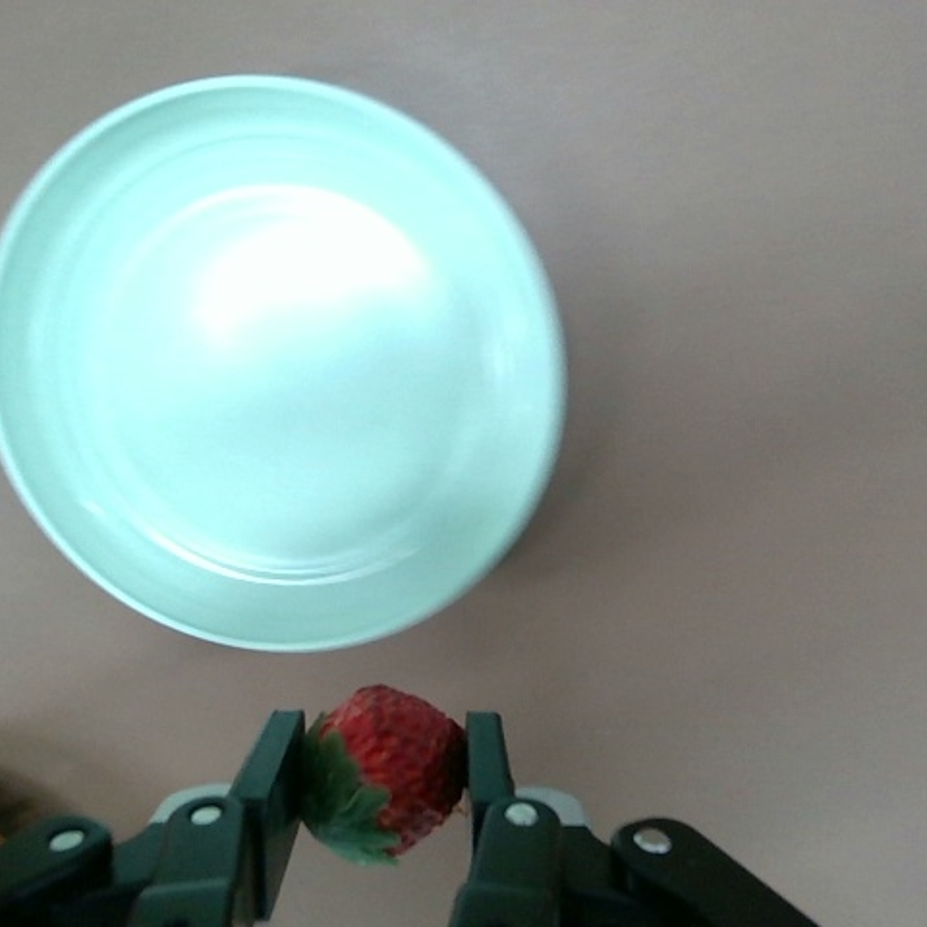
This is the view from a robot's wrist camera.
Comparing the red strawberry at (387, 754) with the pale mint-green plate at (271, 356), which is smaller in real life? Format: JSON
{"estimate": "red strawberry"}

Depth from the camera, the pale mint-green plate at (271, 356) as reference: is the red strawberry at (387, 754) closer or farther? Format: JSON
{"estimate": "closer"}

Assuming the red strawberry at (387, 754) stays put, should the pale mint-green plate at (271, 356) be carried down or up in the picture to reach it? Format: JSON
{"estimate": "down"}

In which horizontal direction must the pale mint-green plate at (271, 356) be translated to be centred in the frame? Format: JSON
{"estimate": "right"}

